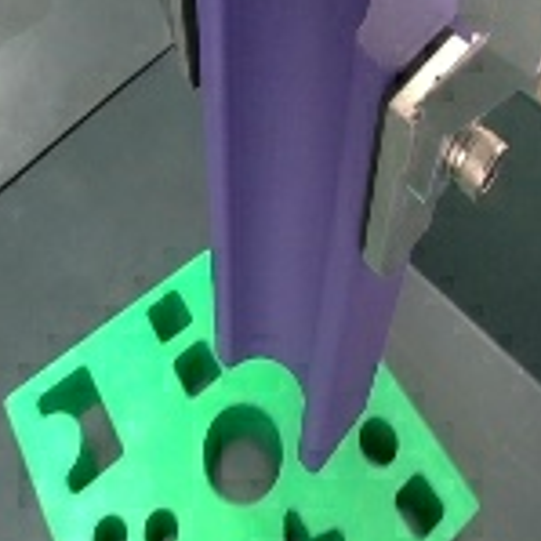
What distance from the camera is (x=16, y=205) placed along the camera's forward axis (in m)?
0.520

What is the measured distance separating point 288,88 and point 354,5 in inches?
1.34

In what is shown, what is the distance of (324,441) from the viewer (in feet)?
0.720

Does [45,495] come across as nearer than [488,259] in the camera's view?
Yes

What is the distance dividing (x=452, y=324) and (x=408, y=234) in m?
0.369

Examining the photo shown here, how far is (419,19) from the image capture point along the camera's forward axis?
114 millimetres

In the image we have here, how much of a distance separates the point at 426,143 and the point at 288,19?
0.193ft

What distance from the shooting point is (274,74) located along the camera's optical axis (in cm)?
16.3

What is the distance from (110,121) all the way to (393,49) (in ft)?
1.639

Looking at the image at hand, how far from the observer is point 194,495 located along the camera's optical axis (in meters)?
0.365

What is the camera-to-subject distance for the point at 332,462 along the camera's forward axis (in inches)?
14.80

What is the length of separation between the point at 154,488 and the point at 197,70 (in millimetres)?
255

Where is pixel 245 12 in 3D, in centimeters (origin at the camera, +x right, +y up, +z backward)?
(-0.7, 5.1, -14.9)

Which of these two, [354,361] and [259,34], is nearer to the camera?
[259,34]

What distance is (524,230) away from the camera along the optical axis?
1.382 ft

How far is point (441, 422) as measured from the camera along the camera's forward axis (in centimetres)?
44.3

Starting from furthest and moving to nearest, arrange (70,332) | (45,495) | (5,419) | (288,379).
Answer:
(70,332), (5,419), (288,379), (45,495)

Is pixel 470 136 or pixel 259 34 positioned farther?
pixel 259 34

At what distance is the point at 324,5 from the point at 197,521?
0.918ft

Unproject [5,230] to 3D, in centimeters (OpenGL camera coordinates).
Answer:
(-23.9, 2.7, -50.8)

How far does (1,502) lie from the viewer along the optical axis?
0.409 meters

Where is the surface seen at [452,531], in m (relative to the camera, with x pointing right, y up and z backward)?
(0.114, -0.124, -0.360)

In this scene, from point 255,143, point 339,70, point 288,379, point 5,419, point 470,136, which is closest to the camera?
point 470,136
